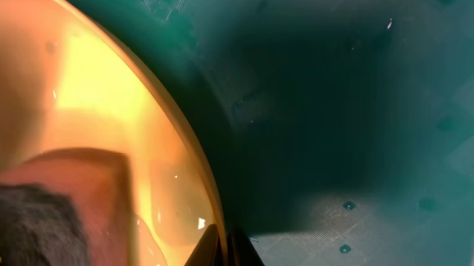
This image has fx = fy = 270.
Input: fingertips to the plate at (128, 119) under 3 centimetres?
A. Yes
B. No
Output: B
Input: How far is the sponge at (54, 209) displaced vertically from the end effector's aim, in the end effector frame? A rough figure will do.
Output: up 2 centimetres
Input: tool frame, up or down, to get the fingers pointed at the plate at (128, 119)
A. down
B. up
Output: B
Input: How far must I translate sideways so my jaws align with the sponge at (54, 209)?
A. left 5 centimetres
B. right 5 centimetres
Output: A
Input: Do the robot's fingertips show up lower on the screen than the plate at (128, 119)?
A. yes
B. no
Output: A
